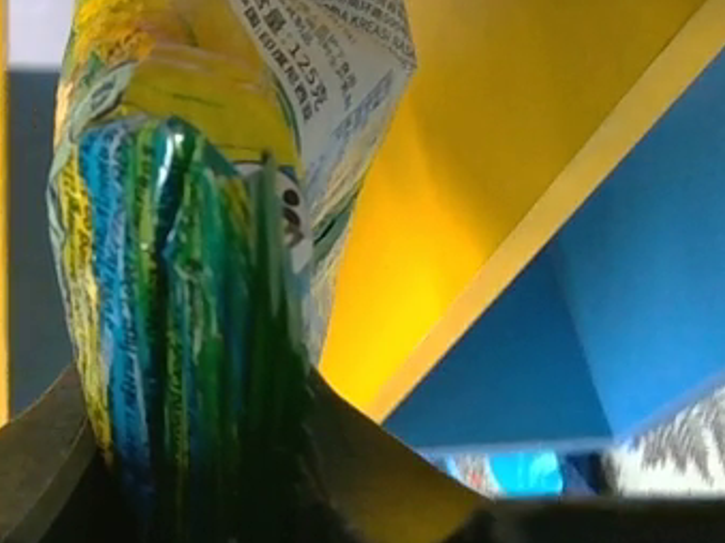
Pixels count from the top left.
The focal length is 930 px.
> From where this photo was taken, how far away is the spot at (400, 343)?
approx. 29.7 cm
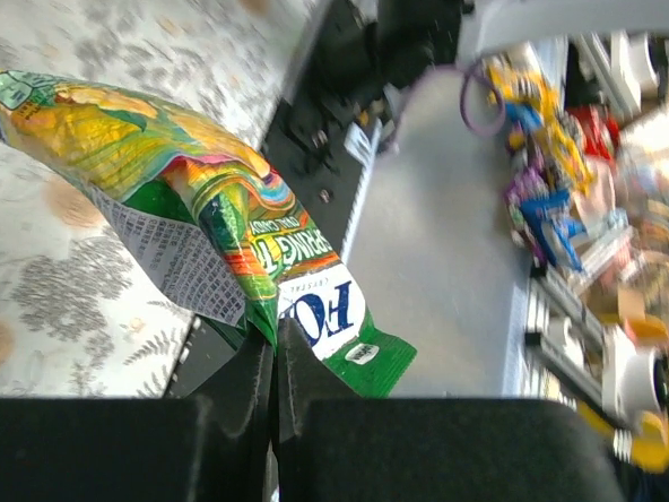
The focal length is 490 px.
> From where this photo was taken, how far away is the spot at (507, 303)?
approx. 71.7 cm
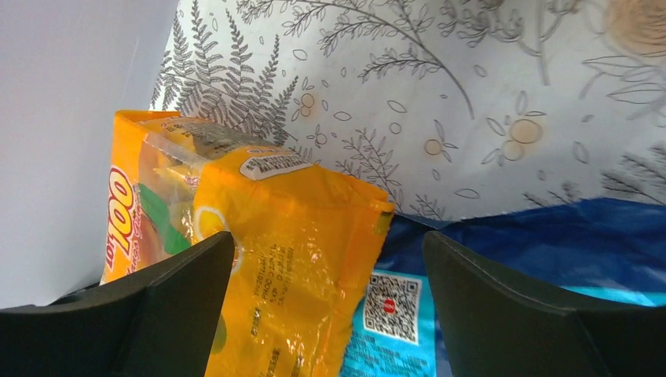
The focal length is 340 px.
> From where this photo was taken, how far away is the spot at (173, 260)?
approx. 10.5 cm
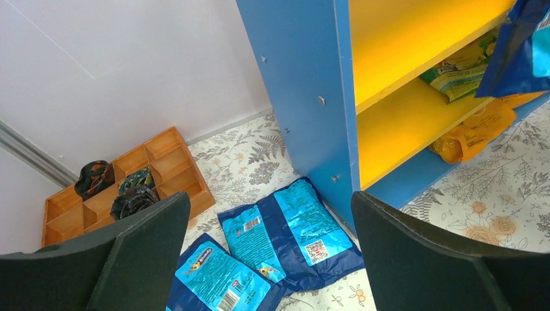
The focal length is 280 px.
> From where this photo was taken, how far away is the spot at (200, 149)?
approx. 70.3 cm
